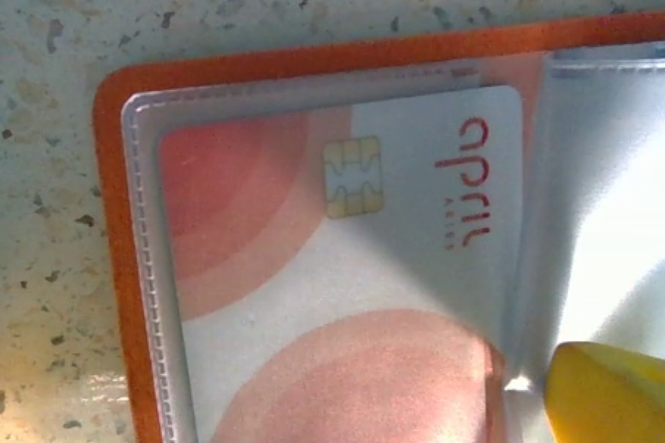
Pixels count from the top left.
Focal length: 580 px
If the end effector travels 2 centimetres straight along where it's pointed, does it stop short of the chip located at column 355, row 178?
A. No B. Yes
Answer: A. No
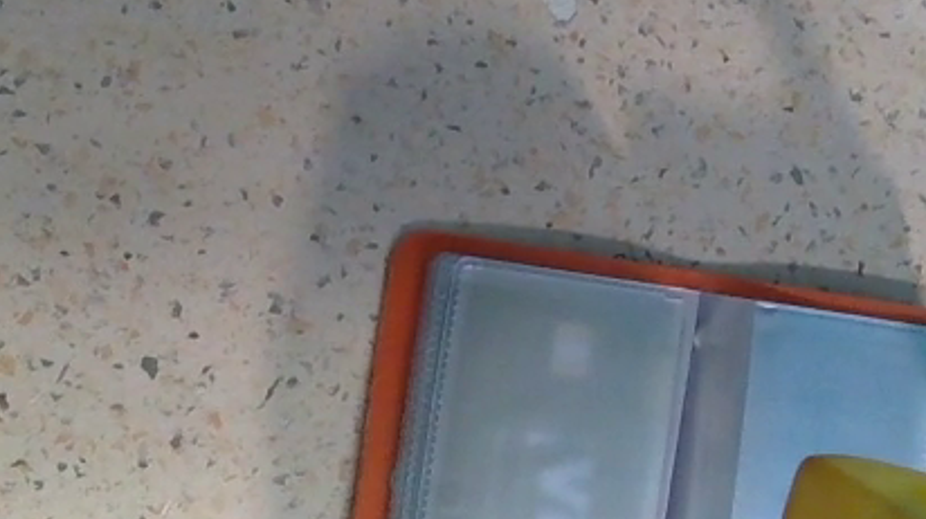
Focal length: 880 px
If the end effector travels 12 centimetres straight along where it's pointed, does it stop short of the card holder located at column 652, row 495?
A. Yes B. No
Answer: B. No
